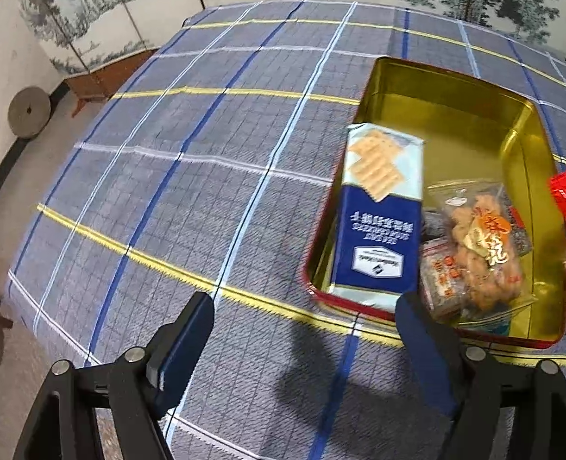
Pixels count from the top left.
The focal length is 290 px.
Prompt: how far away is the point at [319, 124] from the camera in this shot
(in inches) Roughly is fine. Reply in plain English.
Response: From where the picture was taken, the point at [319, 124] is about 10 in away.

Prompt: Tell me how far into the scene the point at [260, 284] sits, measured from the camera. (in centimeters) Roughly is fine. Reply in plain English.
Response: In camera coordinates, the point at [260, 284] has a depth of 20 cm.

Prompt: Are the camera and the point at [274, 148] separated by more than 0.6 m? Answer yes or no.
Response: No

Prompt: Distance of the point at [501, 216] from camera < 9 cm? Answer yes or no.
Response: No

